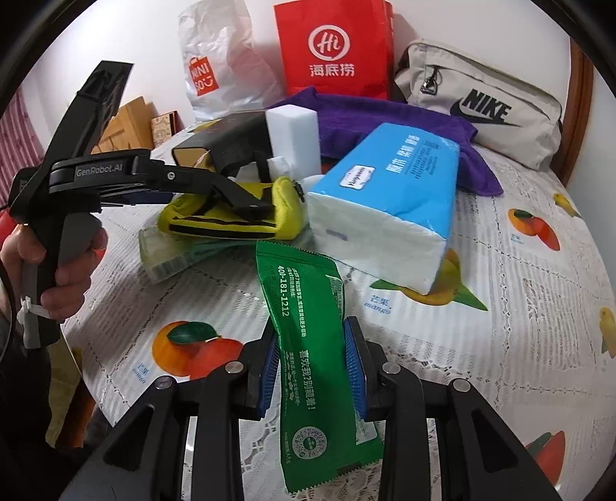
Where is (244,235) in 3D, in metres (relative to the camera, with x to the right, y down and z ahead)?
(-0.045, -0.018, 0.150)

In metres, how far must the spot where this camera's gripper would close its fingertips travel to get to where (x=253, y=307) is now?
0.047

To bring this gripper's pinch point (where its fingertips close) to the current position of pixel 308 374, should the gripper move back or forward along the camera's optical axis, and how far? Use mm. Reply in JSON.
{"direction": "back", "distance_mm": 35}

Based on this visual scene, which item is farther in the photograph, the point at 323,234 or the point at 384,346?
the point at 323,234

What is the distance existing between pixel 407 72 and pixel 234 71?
0.355 m

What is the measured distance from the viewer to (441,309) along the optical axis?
13.9cm

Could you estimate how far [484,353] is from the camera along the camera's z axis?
0.373 feet

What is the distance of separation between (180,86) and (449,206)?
948 mm

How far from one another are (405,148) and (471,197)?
11.5 cm

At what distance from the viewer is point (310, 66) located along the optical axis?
37.5cm

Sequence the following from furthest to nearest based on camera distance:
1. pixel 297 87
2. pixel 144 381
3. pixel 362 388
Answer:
pixel 297 87 > pixel 144 381 > pixel 362 388

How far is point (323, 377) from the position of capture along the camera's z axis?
0.317ft

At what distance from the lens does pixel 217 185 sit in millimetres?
156

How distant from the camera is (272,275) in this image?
0.368 feet

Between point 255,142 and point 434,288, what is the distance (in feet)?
0.798

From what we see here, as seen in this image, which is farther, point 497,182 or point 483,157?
point 483,157

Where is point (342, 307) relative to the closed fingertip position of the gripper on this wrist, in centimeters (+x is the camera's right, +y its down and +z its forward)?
(1.5, -1.1, 0.3)

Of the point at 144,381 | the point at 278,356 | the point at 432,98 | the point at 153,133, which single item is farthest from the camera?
the point at 153,133

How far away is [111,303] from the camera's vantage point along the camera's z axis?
16.2 cm

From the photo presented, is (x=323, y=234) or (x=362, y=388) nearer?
(x=362, y=388)

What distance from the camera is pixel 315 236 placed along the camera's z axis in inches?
6.50

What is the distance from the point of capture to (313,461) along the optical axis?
0.075 meters

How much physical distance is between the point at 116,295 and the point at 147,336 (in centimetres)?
7.1

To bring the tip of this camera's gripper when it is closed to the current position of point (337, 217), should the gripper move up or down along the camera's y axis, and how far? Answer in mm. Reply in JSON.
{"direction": "up", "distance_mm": 63}

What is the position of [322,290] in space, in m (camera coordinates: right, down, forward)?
(0.005, 0.014, 0.121)

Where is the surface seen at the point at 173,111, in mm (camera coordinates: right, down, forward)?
(-553, -597, 677)

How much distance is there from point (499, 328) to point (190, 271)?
0.239 m
